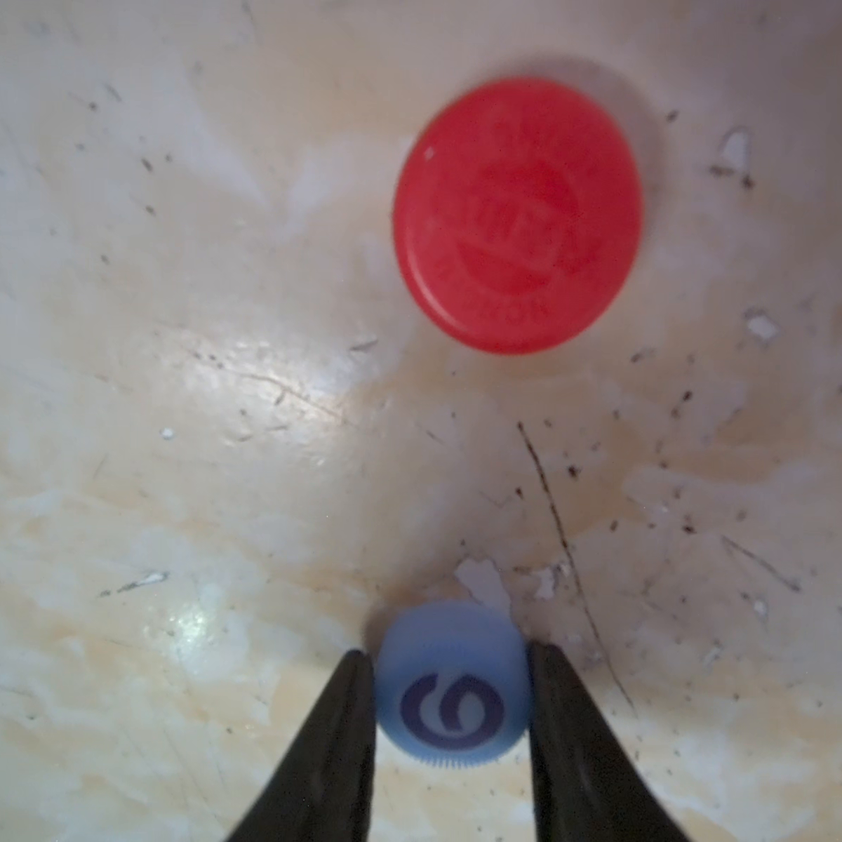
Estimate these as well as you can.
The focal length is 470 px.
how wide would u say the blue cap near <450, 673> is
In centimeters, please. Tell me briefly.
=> For the blue cap near <450, 673>, the width is 2.9 centimeters.
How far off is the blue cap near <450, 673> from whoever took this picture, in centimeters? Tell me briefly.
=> Relative to the camera, the blue cap near <450, 673> sits at a depth of 8.3 centimeters.
